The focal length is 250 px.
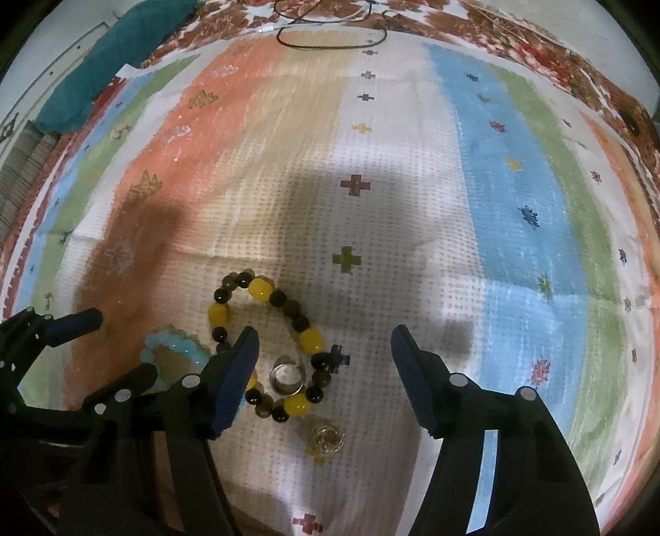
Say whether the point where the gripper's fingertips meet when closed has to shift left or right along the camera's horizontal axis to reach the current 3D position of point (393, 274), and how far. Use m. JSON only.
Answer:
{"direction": "right", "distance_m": 0.035}

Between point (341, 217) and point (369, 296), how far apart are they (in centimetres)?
5.2

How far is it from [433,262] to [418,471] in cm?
12.2

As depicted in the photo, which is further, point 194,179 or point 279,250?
point 194,179

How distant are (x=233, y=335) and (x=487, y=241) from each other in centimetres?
16.8

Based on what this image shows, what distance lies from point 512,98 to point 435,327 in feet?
1.068

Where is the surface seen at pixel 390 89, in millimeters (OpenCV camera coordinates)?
(61, -180, 201)

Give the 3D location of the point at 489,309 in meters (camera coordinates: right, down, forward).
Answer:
(0.094, 0.023, 0.126)

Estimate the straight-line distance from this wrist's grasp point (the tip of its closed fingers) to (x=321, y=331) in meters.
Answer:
0.007

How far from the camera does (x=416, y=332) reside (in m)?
0.127

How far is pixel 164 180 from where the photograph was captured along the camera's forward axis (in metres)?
0.178

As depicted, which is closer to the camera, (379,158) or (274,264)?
(274,264)

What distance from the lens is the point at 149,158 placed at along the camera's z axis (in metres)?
0.189

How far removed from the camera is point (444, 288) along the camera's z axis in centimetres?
13.3

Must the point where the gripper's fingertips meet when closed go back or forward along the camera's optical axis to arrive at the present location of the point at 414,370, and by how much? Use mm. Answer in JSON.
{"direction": "back", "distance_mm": 44}

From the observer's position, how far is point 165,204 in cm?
17.0

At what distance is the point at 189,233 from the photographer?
16.0 centimetres

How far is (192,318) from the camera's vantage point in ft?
0.458

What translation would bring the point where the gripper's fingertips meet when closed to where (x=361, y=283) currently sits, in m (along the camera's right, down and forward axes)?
(0.017, -0.029, 0.011)

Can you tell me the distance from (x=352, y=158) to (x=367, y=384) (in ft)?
0.487

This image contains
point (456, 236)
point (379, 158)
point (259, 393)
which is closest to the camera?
point (259, 393)

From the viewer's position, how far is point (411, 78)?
21.0 centimetres

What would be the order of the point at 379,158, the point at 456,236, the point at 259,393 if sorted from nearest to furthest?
the point at 259,393 < the point at 456,236 < the point at 379,158

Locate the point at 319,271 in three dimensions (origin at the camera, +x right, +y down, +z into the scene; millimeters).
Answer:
(-6, 0, 144)

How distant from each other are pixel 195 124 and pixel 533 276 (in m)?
0.321

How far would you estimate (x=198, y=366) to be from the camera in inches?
5.13

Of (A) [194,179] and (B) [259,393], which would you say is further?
(A) [194,179]
